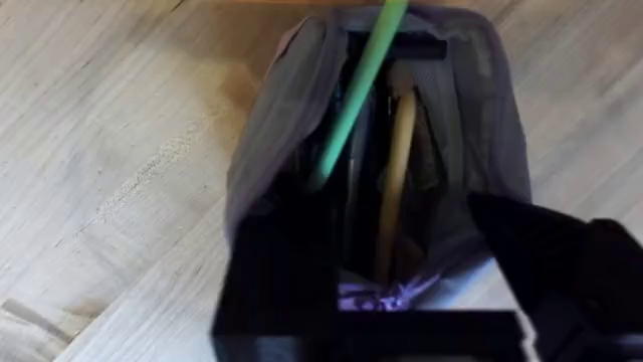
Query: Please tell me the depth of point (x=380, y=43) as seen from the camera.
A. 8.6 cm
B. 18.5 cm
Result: B. 18.5 cm
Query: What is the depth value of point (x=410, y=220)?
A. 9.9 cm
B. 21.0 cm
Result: B. 21.0 cm
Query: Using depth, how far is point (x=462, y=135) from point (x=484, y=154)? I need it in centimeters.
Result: 1.5 cm
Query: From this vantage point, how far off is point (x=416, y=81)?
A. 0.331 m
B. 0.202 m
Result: B. 0.202 m
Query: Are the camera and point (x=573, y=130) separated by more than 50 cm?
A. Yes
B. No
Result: B. No
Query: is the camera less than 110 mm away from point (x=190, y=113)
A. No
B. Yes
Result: A. No
